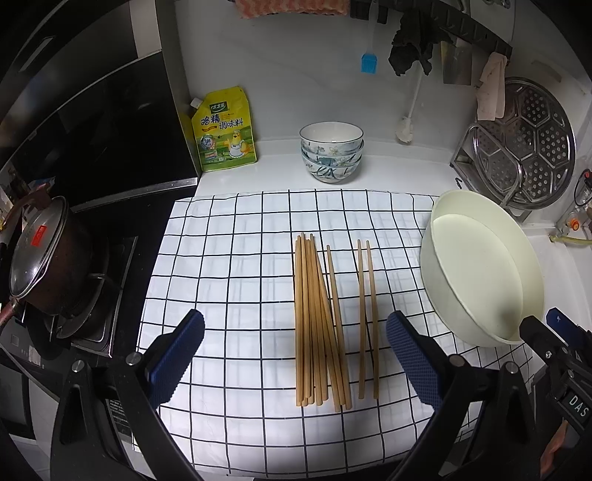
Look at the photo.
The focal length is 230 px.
Using depth, how far is the spot at pixel (292, 394) from the spot at pixel (222, 183)?
Answer: The distance is about 40.5 centimetres.
Is the spot at pixel (161, 303) more in the foreground than the spot at pixel (222, 183)?
Answer: yes
Given 60 centimetres, is the spot at pixel (292, 394) nearer the camera than that?
Answer: yes
